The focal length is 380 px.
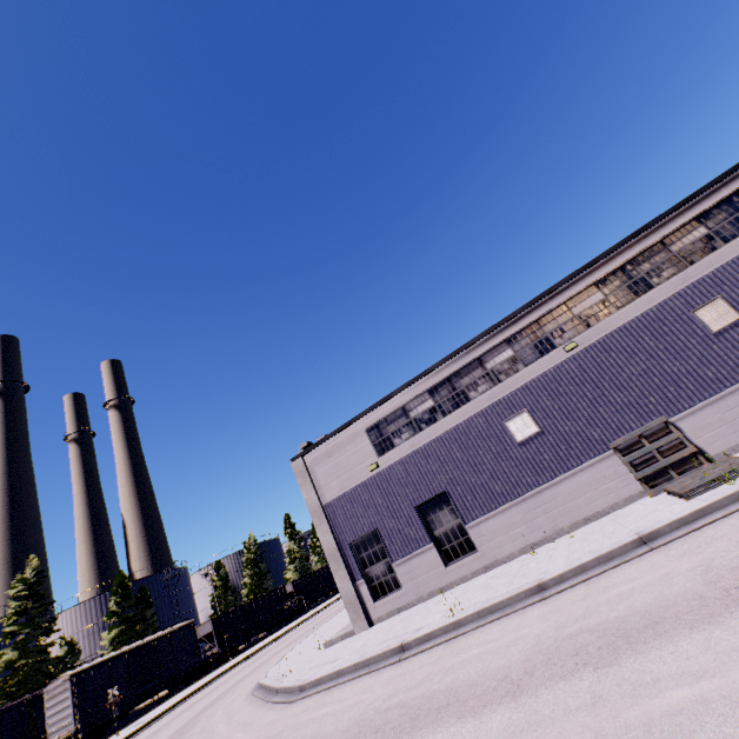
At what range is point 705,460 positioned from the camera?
11.6m

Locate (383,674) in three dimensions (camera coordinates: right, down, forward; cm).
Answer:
(36, 789, 970)

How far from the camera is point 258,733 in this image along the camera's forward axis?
10333 millimetres

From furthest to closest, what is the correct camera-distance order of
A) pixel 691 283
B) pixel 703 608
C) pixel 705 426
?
pixel 691 283
pixel 705 426
pixel 703 608

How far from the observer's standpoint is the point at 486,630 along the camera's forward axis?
8.94 metres

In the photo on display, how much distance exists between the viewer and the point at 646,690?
429 cm

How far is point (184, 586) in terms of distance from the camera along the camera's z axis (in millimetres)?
55981

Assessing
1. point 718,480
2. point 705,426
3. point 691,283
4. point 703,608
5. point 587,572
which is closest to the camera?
point 703,608

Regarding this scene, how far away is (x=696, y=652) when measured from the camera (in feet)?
14.7

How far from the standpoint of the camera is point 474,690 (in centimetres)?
640

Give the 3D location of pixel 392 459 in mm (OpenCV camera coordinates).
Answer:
(1017, 3973, 16487)

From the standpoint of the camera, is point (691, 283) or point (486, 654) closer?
point (486, 654)

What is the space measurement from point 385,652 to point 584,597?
5922 mm

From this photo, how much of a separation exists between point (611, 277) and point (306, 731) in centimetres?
1700

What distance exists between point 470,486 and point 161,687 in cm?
3534

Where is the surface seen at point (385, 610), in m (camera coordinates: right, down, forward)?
(0.66, 9.79, 15.26)

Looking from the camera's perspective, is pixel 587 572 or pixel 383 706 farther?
pixel 587 572

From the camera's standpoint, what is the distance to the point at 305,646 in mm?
19983

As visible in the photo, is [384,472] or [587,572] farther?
[384,472]

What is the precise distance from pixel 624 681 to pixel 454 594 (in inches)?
368

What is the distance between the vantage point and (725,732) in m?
3.29

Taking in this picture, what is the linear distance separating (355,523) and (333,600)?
3524cm

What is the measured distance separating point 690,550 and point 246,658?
36.5 meters
